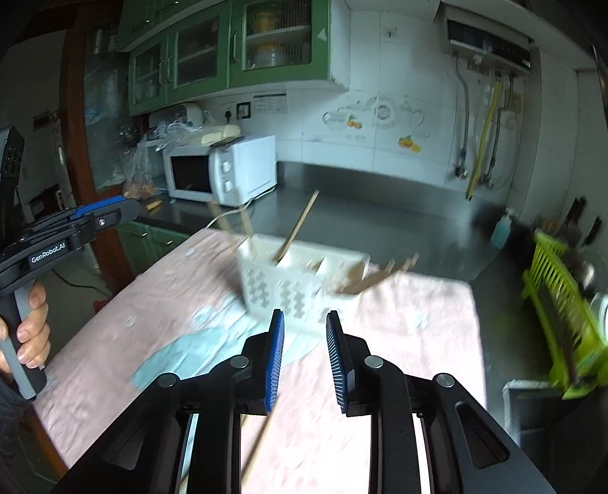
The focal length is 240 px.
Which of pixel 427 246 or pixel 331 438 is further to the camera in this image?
pixel 427 246

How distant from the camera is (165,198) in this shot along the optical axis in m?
1.03

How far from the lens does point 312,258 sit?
0.38 m

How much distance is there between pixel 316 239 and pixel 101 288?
1839 mm

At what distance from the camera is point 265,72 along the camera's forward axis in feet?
2.07

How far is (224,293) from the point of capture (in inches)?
18.95

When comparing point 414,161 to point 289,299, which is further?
point 414,161

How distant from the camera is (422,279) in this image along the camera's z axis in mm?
529

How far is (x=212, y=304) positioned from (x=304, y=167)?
2.681ft

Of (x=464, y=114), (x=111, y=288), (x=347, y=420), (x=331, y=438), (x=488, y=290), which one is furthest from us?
(x=111, y=288)

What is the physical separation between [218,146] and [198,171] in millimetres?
181

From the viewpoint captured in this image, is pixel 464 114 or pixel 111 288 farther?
pixel 111 288

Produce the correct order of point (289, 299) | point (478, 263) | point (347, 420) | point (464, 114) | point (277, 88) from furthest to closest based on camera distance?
point (277, 88) > point (464, 114) > point (478, 263) > point (289, 299) > point (347, 420)

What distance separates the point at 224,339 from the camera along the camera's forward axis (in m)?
0.38

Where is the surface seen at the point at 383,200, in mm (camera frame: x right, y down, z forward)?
(352, -208, 1012)

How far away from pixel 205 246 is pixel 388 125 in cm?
83.5

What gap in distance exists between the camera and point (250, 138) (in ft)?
2.86

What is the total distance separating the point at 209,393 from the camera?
0.196 feet

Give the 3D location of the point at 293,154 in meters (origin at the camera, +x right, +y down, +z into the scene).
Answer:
(-0.047, -0.439, 1.076)

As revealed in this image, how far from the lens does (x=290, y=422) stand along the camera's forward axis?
263 mm

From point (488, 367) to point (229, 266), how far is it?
0.62m

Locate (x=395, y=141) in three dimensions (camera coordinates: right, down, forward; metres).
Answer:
(0.384, -0.446, 0.885)

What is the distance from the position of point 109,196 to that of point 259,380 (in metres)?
1.44
